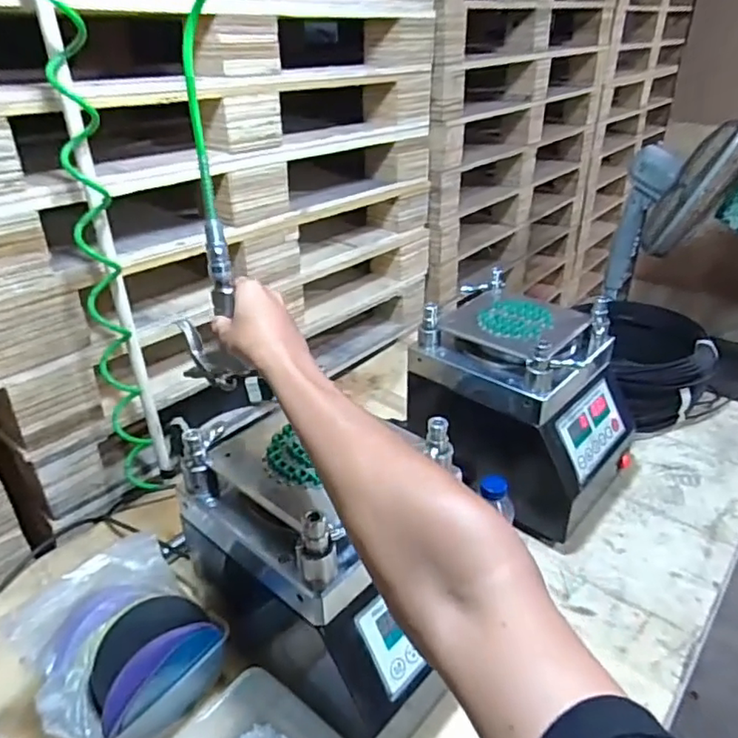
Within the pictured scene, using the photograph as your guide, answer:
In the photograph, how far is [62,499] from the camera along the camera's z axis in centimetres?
94.5

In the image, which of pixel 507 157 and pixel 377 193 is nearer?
pixel 377 193

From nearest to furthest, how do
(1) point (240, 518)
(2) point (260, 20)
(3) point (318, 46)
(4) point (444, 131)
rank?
(1) point (240, 518), (2) point (260, 20), (4) point (444, 131), (3) point (318, 46)

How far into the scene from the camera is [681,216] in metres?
1.864

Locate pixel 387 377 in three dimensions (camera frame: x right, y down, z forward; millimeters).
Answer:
(38, 18, 1234)

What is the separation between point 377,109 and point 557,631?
130.7 centimetres

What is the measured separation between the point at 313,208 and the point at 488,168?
95.6 cm

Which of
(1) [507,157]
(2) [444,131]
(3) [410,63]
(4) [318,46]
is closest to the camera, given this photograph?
(3) [410,63]

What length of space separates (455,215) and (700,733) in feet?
4.764

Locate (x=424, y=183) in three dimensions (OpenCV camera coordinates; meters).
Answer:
(0.141, -0.468, 1.480)

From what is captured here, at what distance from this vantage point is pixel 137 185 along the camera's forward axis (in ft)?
2.881

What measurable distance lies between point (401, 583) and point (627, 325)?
1076 millimetres

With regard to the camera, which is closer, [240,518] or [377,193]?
[240,518]

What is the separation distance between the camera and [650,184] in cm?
188.3

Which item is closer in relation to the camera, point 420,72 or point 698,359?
point 698,359

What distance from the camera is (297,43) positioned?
6.402 ft

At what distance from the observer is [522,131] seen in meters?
1.822

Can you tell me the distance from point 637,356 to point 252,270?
2.672 ft

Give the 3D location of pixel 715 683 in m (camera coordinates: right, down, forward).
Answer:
(0.870, 0.790, 1.471)

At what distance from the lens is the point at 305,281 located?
124.2cm

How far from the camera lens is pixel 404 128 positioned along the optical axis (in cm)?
135.4

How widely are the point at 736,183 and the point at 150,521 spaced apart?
6.087 ft

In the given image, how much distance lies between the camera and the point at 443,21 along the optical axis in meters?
1.358
